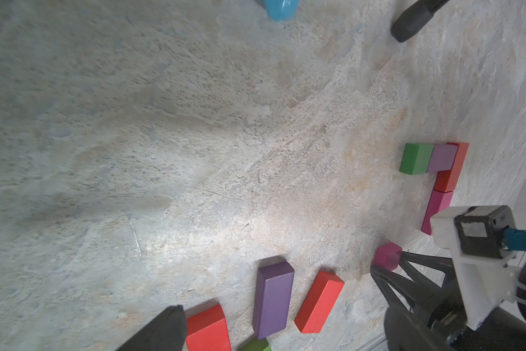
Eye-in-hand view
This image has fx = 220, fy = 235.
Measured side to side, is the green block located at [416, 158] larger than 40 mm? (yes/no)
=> No.
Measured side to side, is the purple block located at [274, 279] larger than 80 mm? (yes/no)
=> No.
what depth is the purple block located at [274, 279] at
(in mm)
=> Around 174 mm.
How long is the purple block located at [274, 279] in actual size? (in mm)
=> Around 61 mm.
